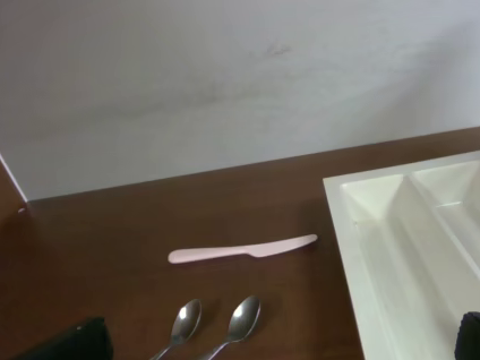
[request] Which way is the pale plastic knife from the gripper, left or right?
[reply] left
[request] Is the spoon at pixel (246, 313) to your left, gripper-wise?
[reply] yes
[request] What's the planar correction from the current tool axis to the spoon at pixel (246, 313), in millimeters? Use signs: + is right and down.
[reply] [-34, 150]
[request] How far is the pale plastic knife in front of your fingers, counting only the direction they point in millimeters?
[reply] 276
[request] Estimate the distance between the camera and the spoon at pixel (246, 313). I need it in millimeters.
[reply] 315
